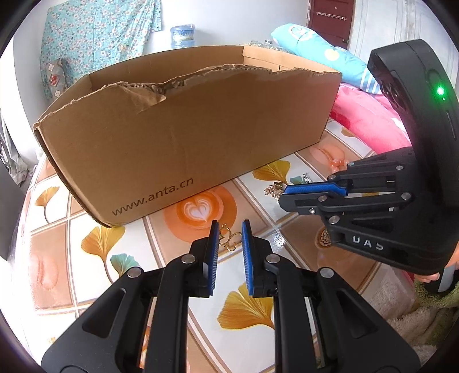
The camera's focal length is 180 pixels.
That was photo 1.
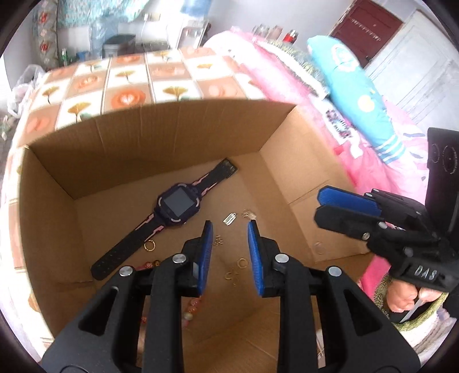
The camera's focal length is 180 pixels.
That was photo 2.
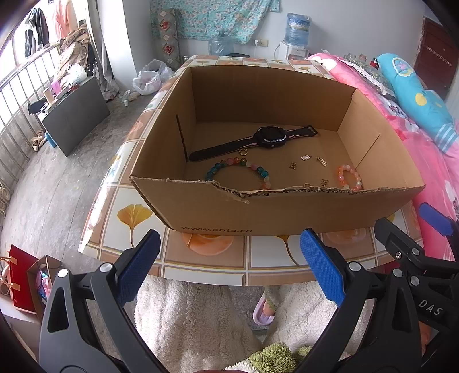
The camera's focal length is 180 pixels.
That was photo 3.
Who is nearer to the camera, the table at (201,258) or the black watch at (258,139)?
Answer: That would be the table.
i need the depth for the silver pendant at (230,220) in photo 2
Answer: Estimated at 217 millimetres.
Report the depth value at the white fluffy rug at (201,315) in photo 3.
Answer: Depth: 173 millimetres.
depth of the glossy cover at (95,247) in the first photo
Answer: Depth: 115 millimetres.
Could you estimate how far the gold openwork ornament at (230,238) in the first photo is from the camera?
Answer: It's about 136 millimetres away.
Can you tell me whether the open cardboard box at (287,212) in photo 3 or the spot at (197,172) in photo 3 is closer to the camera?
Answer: The open cardboard box at (287,212) in photo 3, it seems.
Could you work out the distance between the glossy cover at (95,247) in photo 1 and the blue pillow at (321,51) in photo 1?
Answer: Just about 798 millimetres.
